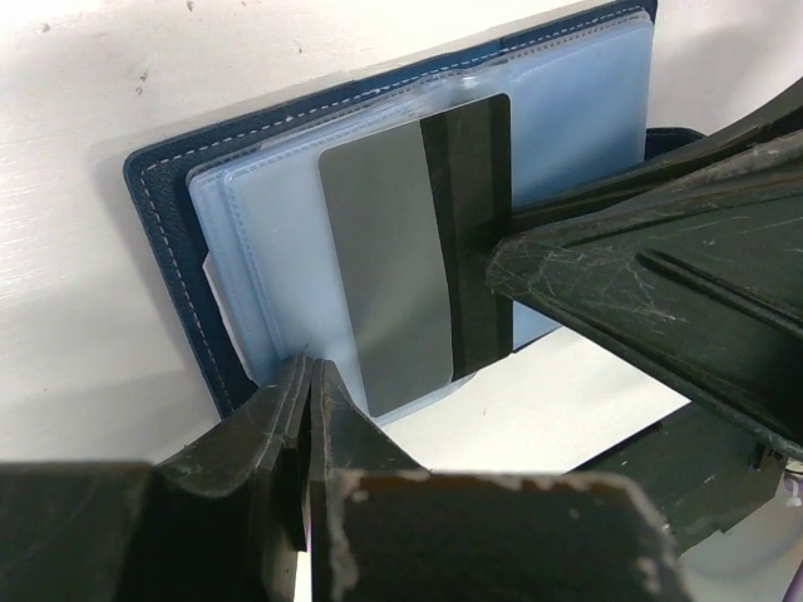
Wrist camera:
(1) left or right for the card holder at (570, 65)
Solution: To grasp the card holder at (570, 65), the jaws have to slide right.
